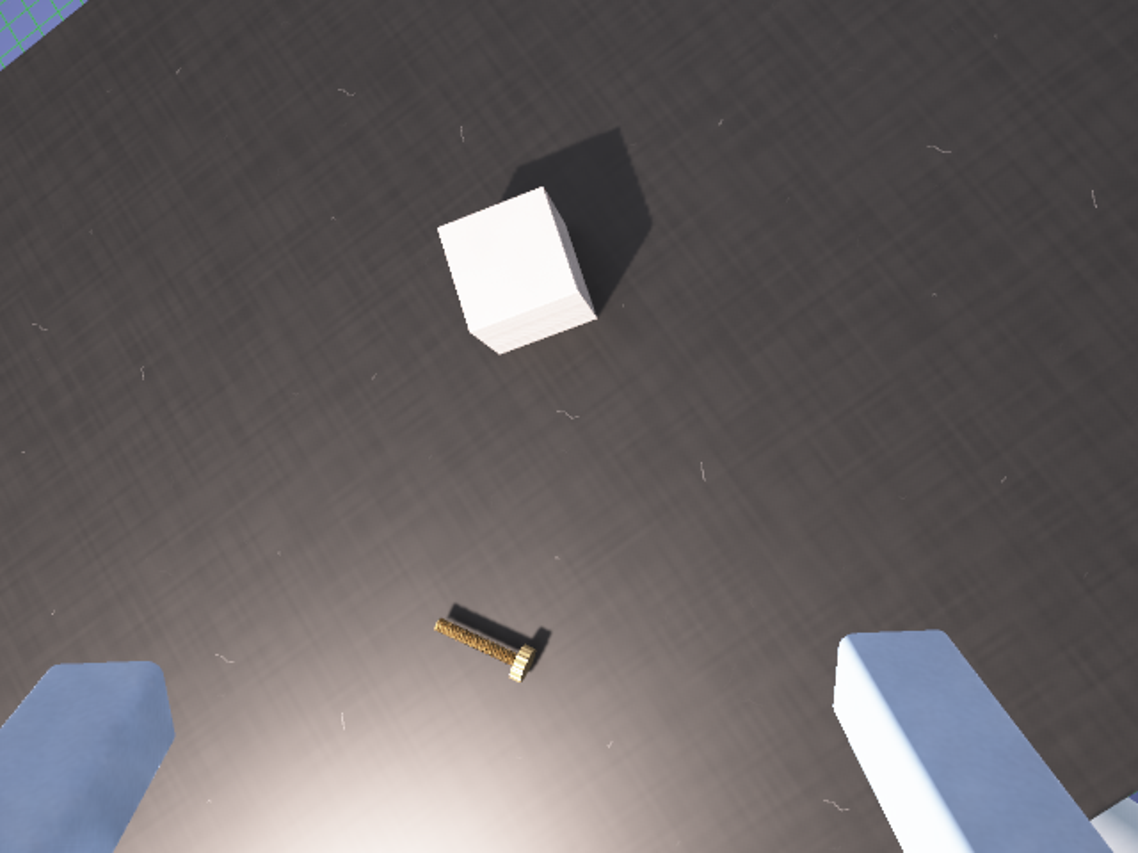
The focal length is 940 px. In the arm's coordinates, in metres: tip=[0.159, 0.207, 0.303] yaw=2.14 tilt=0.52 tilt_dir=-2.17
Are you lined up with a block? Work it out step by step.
Block: pixel (516, 272)
Where the gripper would land: (683, 583)
Gap right in the picture ≈ -0.054 m
Gap up in the picture ≈ 0.120 m
Picture right, in the arm's axes = (cos(yaw), sin(yaw)) = (cos(2.14), sin(2.14)) = (-0.539, 0.842)
Picture up, in the arm's axes = (-sin(yaw), cos(yaw)) = (-0.842, -0.539)
Move = gap right × picture right + gap up × picture up = -0.054 × (-0.539, 0.842) + 0.120 × (-0.842, -0.539) = (-0.072, -0.110) m
New position = tip + move = (0.159, 0.207) + (-0.072, -0.110) = (0.087, 0.097) m
Distance to move = √((-0.072)² + (-0.110)²) = 0.131 m
Lined up (within 0.02 m)? 0.131 ≥ 0.02, so no
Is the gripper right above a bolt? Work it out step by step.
Bolt: pixel (491, 649)
Where the gripper would land: (683, 583)
Gap right in the picture ≈ -0.077 m
Gap up in the picture ≈ -0.024 m
Picture right, in the arm's axes = (cos(yaw), sin(yaw)) = (cos(2.14), sin(2.14)) = (-0.539, 0.842)
Picture up, in the arm's axes = (-sin(yaw), cos(yaw)) = (-0.842, -0.539)
Move = gap right × picture right + gap up × picture up = -0.077 × (-0.539, 0.842) + (-0.024) × (-0.842, -0.539) = (0.062, -0.052) m
New position = tip + move = (0.159, 0.207) + (0.062, -0.052) = (0.221, 0.155) m
Distance to move = √(0.062² + (-0.052)²) = 0.081 m
Lined up (within 0.02 m)? 0.081 ≥ 0.02, so no
